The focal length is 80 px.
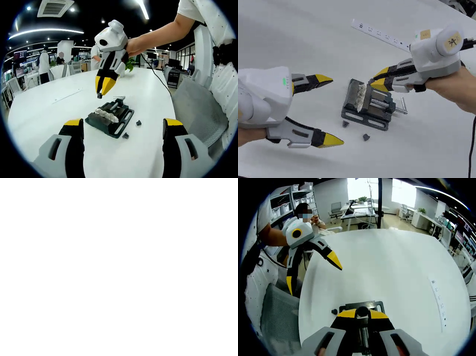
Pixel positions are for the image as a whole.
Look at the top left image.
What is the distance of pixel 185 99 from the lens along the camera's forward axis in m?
0.289

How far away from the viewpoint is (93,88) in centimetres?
55.2

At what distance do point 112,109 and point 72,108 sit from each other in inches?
8.01

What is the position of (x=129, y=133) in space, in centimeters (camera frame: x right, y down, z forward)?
(2.1, 14.8, 21.2)

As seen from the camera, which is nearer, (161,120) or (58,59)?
(161,120)

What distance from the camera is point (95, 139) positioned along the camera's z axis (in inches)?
7.03

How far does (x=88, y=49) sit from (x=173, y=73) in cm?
602.1

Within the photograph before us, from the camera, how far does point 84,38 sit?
14.460ft

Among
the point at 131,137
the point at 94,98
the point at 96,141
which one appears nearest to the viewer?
the point at 96,141

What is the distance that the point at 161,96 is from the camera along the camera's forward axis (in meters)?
0.455

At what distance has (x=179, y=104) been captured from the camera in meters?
0.326

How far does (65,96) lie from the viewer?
15.78 inches

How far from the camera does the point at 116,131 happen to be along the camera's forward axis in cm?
21.5

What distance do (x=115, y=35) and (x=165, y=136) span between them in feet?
0.735

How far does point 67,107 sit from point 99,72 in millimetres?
259

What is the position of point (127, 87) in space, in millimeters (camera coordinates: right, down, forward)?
(45, 11, 591)

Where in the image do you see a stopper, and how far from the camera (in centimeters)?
(99, 96), 20.6 centimeters

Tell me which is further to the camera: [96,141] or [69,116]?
[69,116]
